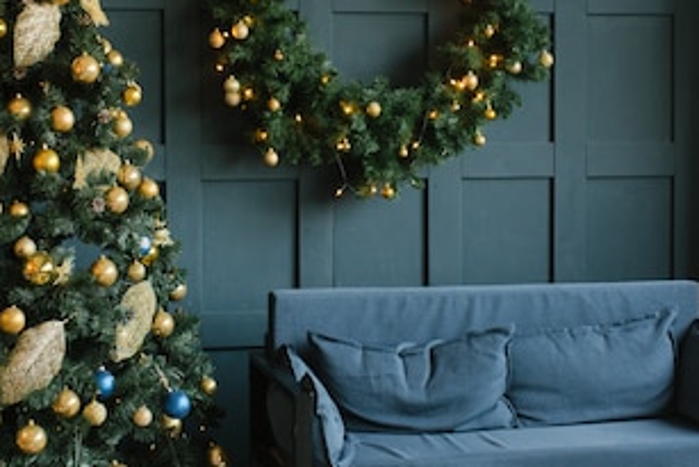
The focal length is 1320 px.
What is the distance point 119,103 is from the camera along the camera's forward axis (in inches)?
146

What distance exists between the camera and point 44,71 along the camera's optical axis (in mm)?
3611

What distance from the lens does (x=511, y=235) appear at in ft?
15.6

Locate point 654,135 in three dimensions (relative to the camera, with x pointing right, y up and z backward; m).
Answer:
(1.09, 0.35, -4.88)

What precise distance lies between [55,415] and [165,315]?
0.42 m

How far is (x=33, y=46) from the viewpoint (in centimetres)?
352

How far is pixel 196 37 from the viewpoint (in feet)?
14.4

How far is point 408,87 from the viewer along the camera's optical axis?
4.56 meters

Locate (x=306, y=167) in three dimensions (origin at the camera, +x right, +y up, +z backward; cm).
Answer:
(-15, 22, -449)

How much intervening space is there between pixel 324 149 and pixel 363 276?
0.52 meters

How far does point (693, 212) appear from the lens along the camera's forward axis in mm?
4924

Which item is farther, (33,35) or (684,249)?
(684,249)

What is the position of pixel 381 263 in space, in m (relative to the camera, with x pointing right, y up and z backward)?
(0.11, -0.10, -4.62)

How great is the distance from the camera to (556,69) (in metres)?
4.73

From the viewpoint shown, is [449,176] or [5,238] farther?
[449,176]

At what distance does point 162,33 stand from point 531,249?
151cm

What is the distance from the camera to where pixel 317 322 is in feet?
13.4

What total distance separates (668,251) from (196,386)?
1944 millimetres

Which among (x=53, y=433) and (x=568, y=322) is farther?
(x=568, y=322)

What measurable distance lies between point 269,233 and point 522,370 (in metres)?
0.96

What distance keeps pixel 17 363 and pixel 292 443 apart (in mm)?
776
